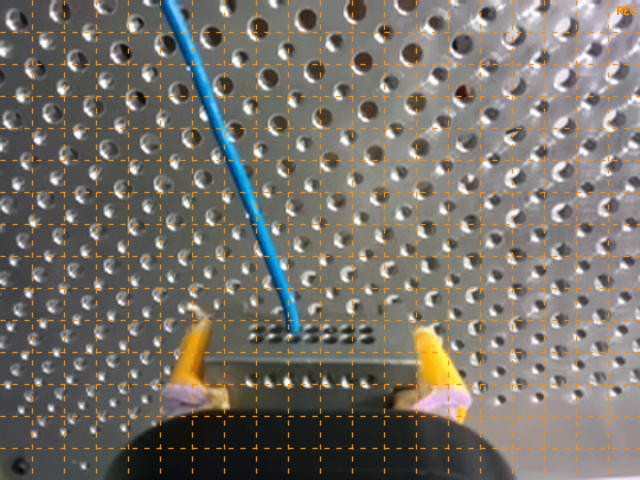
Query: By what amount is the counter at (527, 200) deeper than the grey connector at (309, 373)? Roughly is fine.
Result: 16cm
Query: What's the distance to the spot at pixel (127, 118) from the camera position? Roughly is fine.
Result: 27cm
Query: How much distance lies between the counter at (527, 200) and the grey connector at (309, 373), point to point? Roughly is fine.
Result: 19cm
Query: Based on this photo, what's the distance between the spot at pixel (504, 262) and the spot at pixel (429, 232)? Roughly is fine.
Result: 4cm
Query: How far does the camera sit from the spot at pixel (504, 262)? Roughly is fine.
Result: 29cm
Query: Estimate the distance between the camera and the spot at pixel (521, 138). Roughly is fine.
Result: 26cm
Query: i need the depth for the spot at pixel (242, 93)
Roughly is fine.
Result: 26cm
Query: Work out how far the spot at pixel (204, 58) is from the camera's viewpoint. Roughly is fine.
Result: 26cm
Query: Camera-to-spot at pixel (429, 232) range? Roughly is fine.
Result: 29cm
